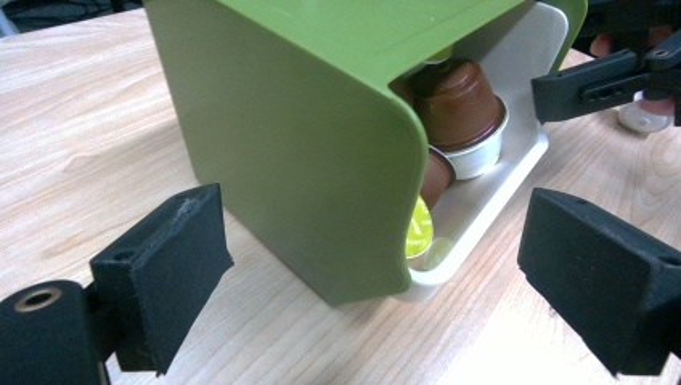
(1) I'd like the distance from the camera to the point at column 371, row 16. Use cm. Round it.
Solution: 12 cm
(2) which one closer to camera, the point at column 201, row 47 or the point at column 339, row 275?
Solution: the point at column 201, row 47
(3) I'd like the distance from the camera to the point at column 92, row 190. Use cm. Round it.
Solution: 21 cm
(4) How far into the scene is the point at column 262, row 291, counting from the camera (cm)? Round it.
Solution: 18 cm
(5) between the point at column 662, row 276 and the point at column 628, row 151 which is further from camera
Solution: the point at column 628, row 151
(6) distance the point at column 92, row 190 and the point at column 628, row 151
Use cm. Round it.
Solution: 41 cm
